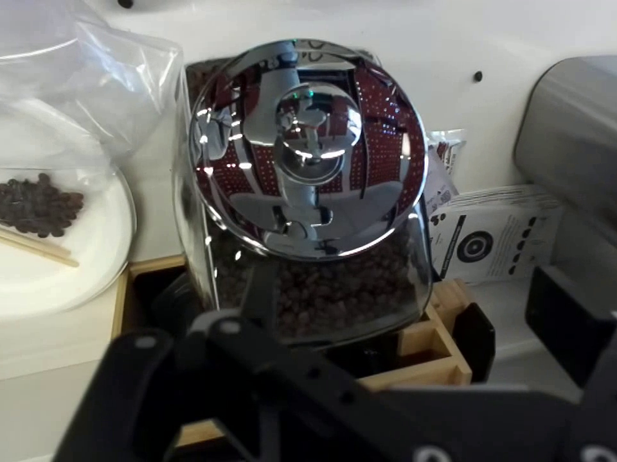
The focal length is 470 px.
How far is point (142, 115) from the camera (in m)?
0.346
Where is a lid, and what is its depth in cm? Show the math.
Position in the image: (309, 158)
Endpoints: (192, 157), (424, 142)
Size in pixels = sqrt((424 - 192)**2 + (157 - 142)**2) = 232 px
True size ~ 12.2 cm
Distance from the camera = focal length * true size / size in pixels = 470 * 12.2 / 232 = 24.7 cm
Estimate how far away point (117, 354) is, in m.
0.103
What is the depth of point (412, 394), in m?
0.095
